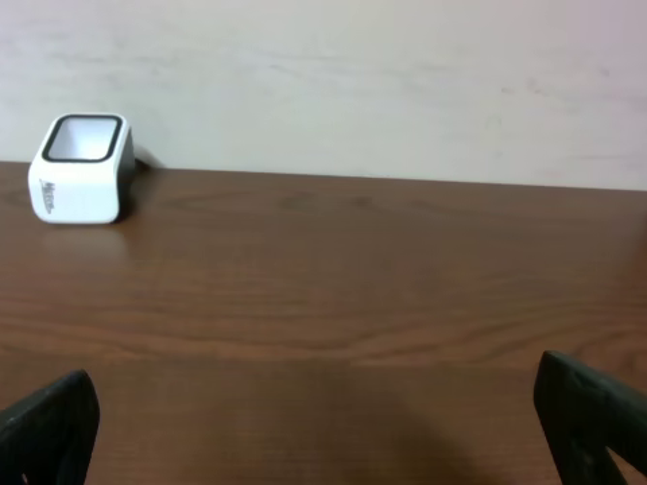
1. What is the distance between the camera and pixel column 202, row 59? No need to be exact. Spell it out.
Fifty-three centimetres
2. Estimate the camera's range to pixel column 453, row 465. No need to be exact. Spell it out.
Twenty-six centimetres
3. How far away does pixel column 212, row 344 sit from the point where this was shot? No need to be exact. Spell it out.
Thirty-three centimetres
